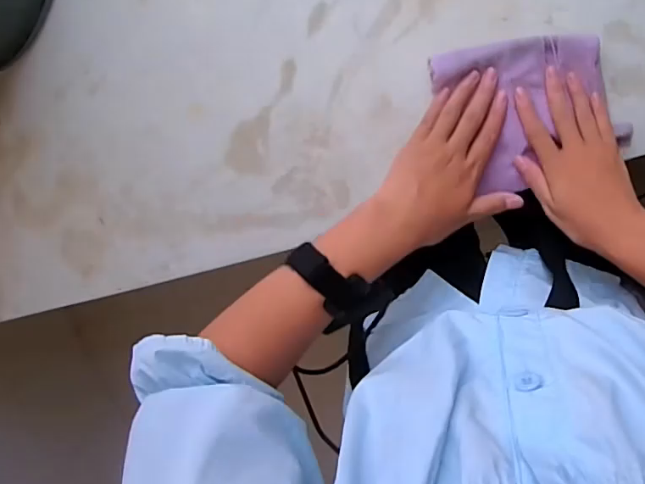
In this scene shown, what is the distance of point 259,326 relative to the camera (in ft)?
1.189

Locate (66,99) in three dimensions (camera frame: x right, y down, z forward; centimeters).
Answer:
(-30.1, -14.3, 52.5)

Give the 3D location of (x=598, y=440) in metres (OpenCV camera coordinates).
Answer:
(0.122, 0.098, 0.209)

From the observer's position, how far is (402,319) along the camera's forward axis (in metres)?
0.490

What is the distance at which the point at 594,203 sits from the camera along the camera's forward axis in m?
0.383

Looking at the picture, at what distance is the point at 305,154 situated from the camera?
1.611 feet

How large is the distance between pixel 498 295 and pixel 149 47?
1.351ft

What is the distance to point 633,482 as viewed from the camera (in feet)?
0.596

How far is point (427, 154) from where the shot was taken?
1.402 ft

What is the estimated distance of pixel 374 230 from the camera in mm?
388

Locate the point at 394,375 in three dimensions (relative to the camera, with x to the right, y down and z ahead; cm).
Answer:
(4.1, 8.3, 31.7)

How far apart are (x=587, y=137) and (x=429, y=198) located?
0.151m

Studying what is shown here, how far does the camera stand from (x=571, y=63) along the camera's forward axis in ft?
1.319

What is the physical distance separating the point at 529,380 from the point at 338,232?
0.181 meters

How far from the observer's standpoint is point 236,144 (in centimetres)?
50.3
